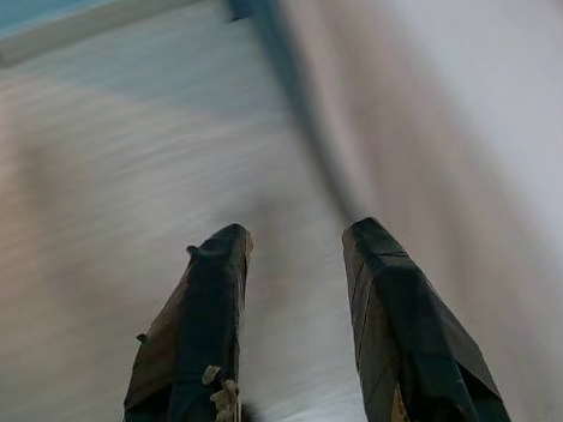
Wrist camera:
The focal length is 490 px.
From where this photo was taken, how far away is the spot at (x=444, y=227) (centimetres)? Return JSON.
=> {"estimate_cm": 28.3}
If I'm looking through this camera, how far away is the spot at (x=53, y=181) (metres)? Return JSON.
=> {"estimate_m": 0.779}
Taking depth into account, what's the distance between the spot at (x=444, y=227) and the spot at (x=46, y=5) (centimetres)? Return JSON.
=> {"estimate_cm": 79.0}
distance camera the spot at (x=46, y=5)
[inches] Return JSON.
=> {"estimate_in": 30.9}
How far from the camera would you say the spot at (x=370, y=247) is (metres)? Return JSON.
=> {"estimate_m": 0.087}
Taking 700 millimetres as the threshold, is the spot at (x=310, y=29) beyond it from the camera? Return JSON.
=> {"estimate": false}
